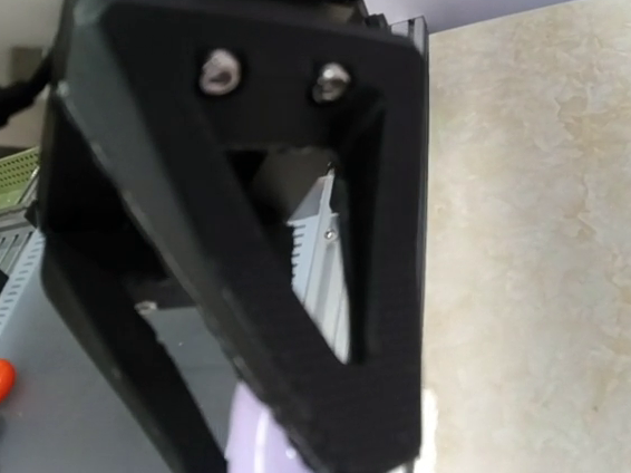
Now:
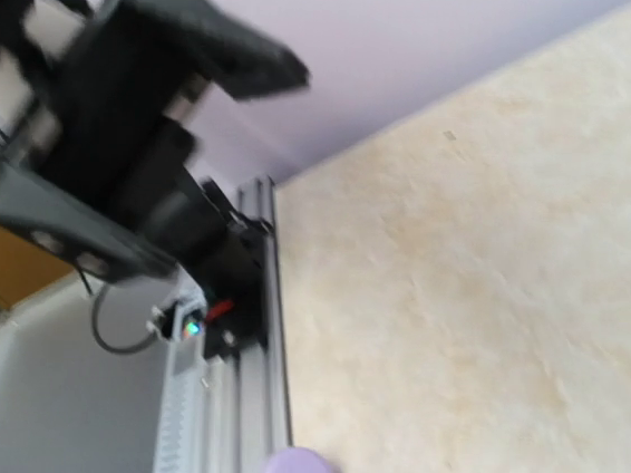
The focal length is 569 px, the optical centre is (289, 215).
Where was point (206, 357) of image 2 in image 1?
[332, 207]
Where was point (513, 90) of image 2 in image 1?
out of view
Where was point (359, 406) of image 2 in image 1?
[505, 310]
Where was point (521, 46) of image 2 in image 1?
out of view
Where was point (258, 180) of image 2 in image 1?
[411, 20]
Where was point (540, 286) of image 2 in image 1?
out of view
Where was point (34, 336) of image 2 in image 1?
hidden
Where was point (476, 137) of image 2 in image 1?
out of view
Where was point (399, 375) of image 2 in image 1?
[556, 288]
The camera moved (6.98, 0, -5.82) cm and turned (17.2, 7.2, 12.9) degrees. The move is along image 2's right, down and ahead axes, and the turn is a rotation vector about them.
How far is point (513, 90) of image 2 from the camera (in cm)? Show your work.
Same point in image 1: out of view, so can't triangulate
Estimated depth ≈ 62.1 cm
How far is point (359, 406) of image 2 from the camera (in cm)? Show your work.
Same point in image 1: (505, 310)
Lens distortion: too large to triangulate
Estimated depth ≈ 40.4 cm
